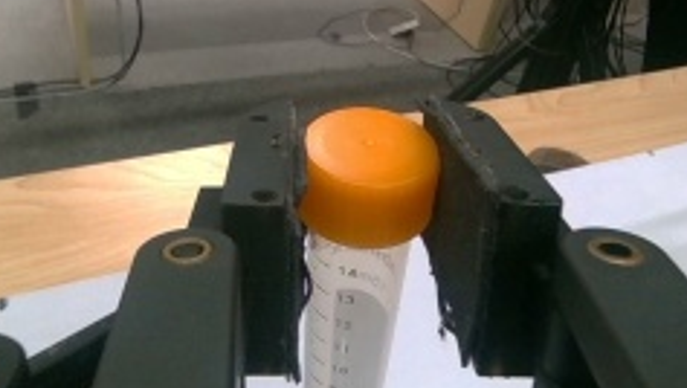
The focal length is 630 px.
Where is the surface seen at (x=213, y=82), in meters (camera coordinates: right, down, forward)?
(-0.344, -0.293, 1.620)

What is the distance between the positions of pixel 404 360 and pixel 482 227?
217mm

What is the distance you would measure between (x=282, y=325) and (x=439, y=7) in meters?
2.084

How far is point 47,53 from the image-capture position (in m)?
1.613

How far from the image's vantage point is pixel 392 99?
1685 mm

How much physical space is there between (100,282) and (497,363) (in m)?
0.242

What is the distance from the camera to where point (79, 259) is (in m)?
0.318

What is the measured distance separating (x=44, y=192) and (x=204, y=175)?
0.300 ft

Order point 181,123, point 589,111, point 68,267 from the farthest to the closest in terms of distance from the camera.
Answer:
point 181,123
point 589,111
point 68,267

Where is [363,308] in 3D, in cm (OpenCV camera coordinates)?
(0.3, 1.8, 10.2)

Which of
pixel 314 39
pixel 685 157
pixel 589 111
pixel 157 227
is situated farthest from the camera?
pixel 314 39

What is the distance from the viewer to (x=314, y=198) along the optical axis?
90 millimetres

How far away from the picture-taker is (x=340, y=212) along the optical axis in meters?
0.088

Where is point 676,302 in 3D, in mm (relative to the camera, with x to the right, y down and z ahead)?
(33, 11, 65)

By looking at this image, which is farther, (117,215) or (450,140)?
(117,215)

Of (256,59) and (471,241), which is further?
(256,59)

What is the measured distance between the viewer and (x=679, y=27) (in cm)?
133.5

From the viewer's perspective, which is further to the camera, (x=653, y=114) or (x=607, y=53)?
(x=607, y=53)

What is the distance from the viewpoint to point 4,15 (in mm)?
1716

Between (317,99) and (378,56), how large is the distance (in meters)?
0.323

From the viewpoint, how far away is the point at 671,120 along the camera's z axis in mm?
510

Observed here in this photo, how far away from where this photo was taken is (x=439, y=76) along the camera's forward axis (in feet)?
5.929

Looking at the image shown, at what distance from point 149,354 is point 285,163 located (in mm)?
36
